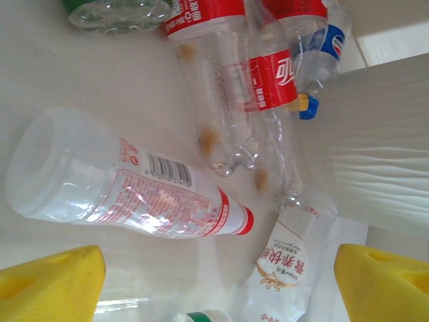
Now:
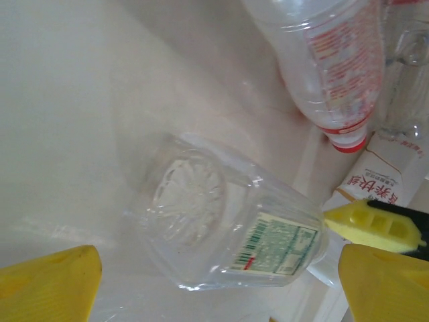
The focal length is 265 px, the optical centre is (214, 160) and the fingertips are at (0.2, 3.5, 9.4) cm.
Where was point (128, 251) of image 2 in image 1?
out of view
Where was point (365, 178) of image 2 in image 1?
[274, 250]
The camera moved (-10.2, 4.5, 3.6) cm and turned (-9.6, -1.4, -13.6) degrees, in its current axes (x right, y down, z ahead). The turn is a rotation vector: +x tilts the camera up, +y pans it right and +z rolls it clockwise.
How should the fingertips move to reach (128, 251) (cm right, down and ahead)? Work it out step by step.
Match in image 1: out of view, so can't triangulate
Depth ≈ 13.9 cm
Right of the camera = (x - centre x) * depth / focal length = (128 - 214) * 13.9 / 265 = -4.5 cm
Down from the camera = (y - centre y) * depth / focal length = (251 - 160) * 13.9 / 265 = 4.8 cm
Offset = (right, down, depth) - fingertips = (-4.5, 4.8, 13.9) - (0.2, 3.5, 9.4) = (-4.7, 1.3, 4.5) cm
Is that point where the fingertips would close? no
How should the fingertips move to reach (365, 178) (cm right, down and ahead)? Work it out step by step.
Match in image 1: (274, 250)
Lens distortion: small
Without the rotation = (274, 250) rotated by (9.6, 1.4, 13.6) degrees = (261, 215)
Parallax in x = 261 - 365 = -104 px
Pixels from centre = 261 - 214 = 47 px
Depth = (focal length * move right - pixels from centre * move ahead) / parallax = (265 * (-10.2) - 47 * 3.6) / (-104) = (-2703 - 169.2) / (-104) = -2872.2 / (-104) = 27.6 cm
Right of the camera ≈ 15.9 cm
Down from the camera ≈ 1.9 cm
Offset = (right, down, depth) - fingertips = (15.9, 1.9, 27.6) - (0.2, 3.5, 9.4) = (15.7, -1.6, 18.2) cm
Is that point where the fingertips would close? no
